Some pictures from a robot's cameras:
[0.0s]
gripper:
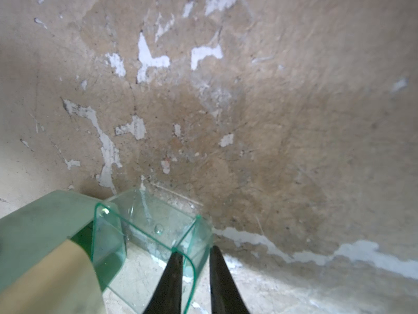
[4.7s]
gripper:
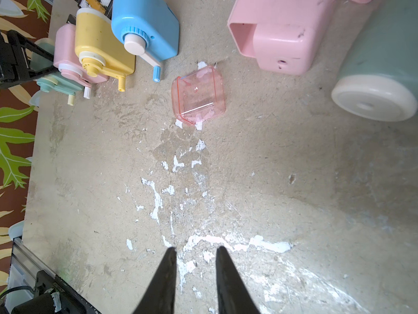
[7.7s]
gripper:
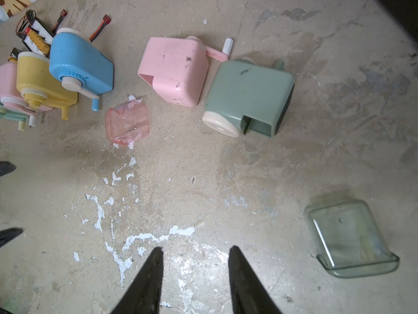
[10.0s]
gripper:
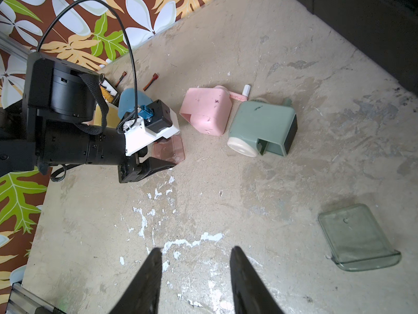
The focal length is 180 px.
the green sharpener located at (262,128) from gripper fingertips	7.3 inches
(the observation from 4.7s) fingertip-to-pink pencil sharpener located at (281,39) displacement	right: 2.7 inches, up: 4.0 inches, forward: 4.1 inches
